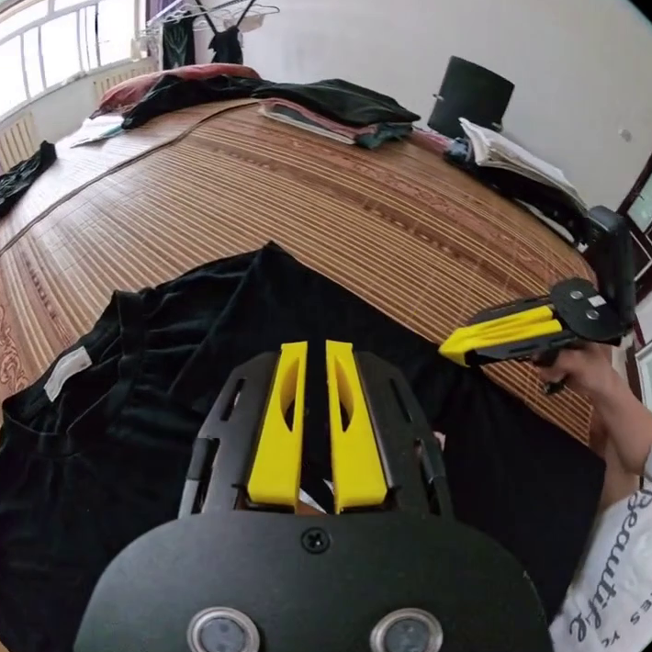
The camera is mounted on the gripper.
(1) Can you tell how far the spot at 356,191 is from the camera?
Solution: Roughly 513 mm.
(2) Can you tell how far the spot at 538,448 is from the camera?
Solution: Roughly 261 mm.
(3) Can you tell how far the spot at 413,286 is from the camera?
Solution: Roughly 409 mm.
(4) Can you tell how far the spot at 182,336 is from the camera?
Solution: Roughly 284 mm.
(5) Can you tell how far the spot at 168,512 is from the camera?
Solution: Roughly 178 mm.
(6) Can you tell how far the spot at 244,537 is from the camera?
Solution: Roughly 43 mm.
